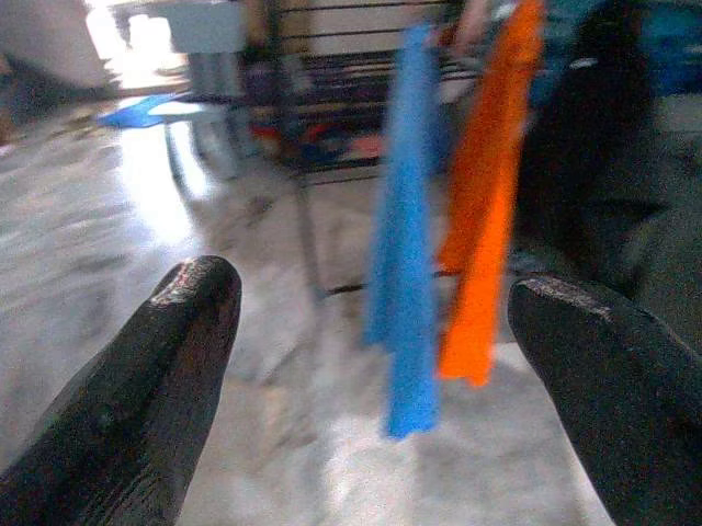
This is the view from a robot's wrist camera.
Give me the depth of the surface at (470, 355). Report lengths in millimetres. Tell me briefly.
About 718mm.

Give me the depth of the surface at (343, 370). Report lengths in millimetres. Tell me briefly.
About 1061mm.

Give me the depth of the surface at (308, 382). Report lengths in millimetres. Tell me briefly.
About 1033mm.

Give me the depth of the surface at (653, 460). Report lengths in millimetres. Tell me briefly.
About 62mm.

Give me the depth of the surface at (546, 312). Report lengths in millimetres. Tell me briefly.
About 88mm.

